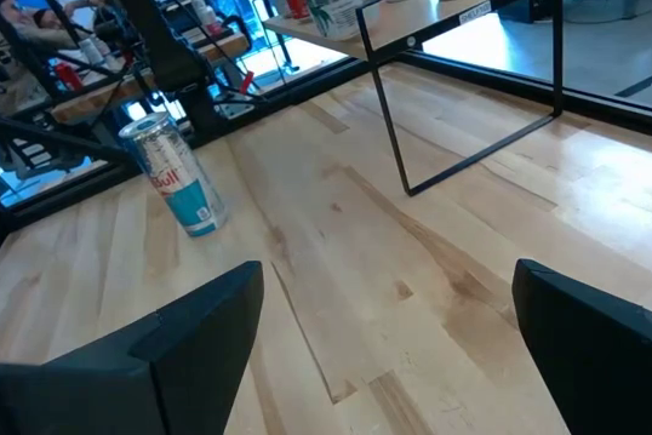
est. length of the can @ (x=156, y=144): 5.4 inches
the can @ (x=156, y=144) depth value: 15.1 inches
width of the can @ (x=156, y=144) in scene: 2.0 inches
